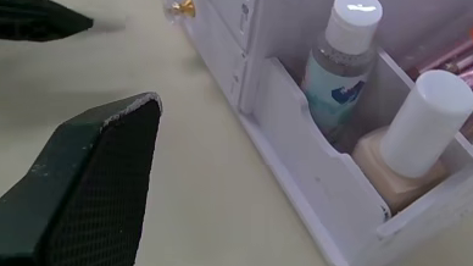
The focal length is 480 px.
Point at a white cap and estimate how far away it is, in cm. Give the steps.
Pixel: (440, 103)
Edge pixels: (402, 106), (449, 140)
Apparent span = √((449 − 402)² + (140 − 106)²) = 58 px
Real span ≈ 2.3 cm
Depth = focal length × real span ÷ apparent span = 480 × 2.3 ÷ 58 = 19.0 cm
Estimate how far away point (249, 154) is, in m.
0.292
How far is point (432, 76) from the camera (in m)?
0.189
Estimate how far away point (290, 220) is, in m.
0.268
